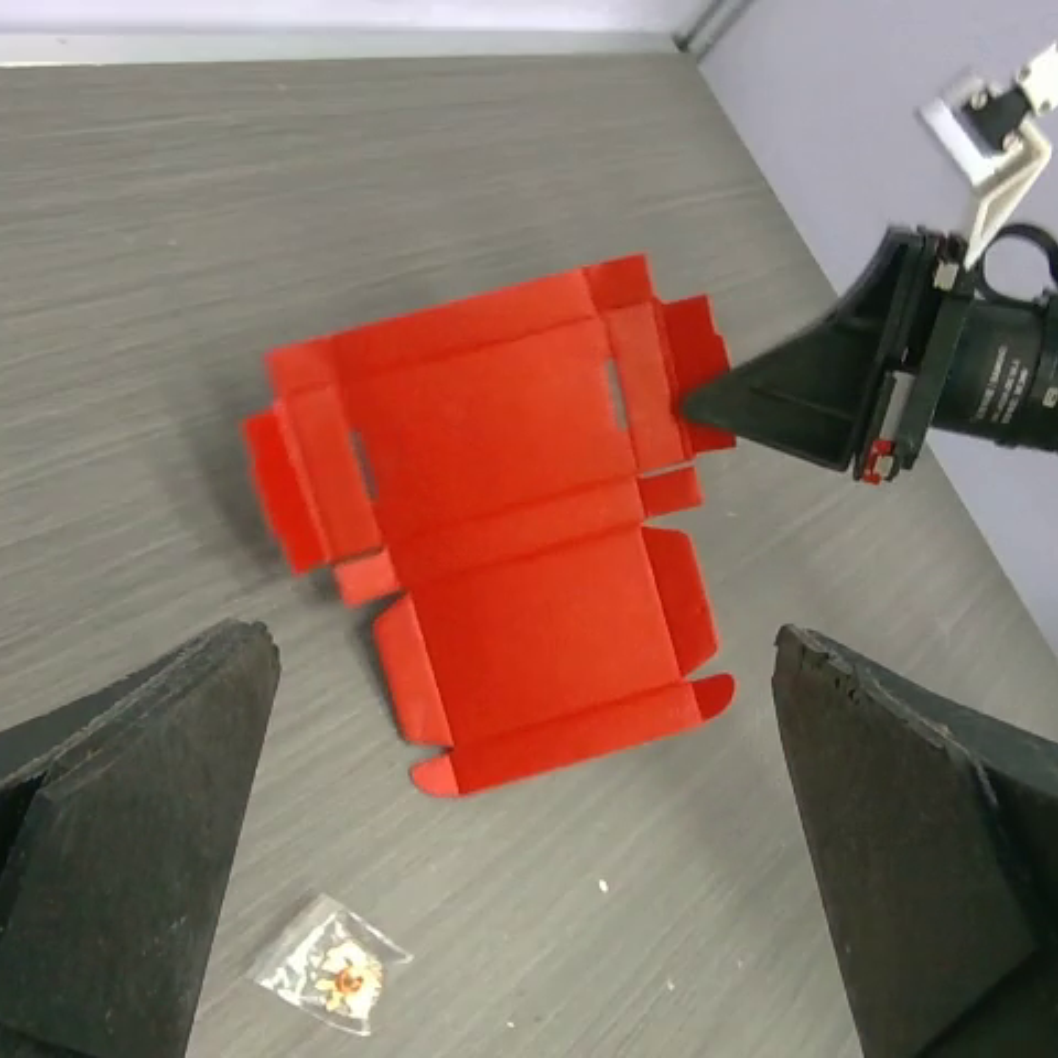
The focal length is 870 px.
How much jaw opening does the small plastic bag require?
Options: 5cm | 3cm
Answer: 5cm
